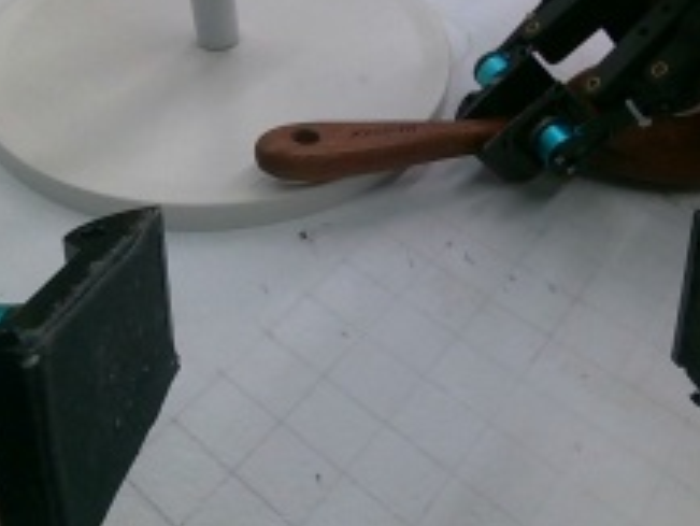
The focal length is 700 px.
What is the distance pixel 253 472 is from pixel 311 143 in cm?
11.4

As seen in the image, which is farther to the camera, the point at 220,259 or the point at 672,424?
the point at 220,259

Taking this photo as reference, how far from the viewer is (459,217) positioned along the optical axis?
0.26m

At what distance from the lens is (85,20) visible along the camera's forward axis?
312 mm

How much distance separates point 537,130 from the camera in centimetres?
25.1

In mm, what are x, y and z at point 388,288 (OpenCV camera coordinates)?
(13, 8, 239)

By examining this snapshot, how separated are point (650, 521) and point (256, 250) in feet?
0.48

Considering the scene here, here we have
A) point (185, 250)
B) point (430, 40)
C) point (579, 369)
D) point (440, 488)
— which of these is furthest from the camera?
point (430, 40)

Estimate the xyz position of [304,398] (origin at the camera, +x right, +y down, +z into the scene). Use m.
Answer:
(-0.013, 0.040, 0.212)

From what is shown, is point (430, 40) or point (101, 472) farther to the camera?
point (430, 40)

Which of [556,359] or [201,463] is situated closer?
[201,463]

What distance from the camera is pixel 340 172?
24.6 centimetres

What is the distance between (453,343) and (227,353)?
7.2 cm

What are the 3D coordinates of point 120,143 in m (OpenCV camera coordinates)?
(-0.086, -0.045, 0.262)

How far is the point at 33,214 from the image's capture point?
0.824 feet

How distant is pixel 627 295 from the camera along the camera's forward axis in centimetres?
24.3

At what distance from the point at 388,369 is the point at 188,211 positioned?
89mm

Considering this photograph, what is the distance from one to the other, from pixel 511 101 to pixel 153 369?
20.9 centimetres

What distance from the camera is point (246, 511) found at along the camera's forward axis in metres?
0.19

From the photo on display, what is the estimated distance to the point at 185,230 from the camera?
249mm

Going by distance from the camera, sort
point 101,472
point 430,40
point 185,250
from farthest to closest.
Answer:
1. point 430,40
2. point 185,250
3. point 101,472

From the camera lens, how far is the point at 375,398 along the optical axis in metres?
0.21
